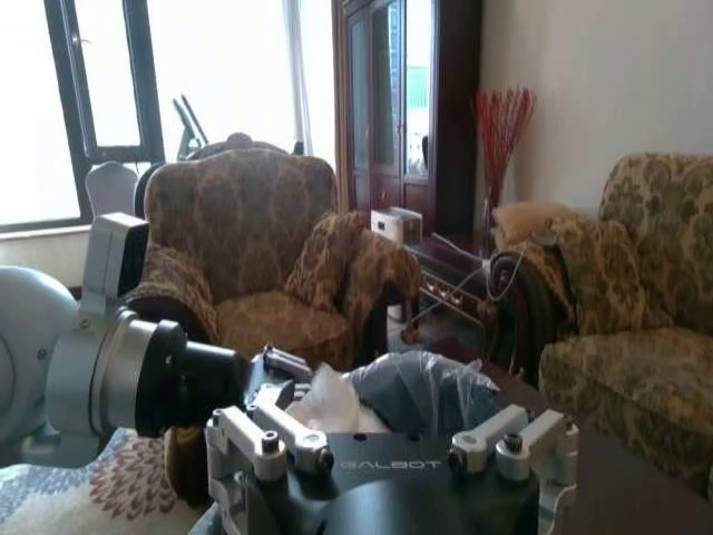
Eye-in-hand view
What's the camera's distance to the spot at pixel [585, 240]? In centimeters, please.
150.1 cm
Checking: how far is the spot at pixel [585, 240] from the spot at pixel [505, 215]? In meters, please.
0.660 m
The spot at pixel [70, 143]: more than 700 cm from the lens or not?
no
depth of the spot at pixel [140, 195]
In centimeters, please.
175.6 cm
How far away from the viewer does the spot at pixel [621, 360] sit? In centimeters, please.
124.8 cm
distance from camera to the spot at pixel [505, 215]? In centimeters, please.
213.8 cm
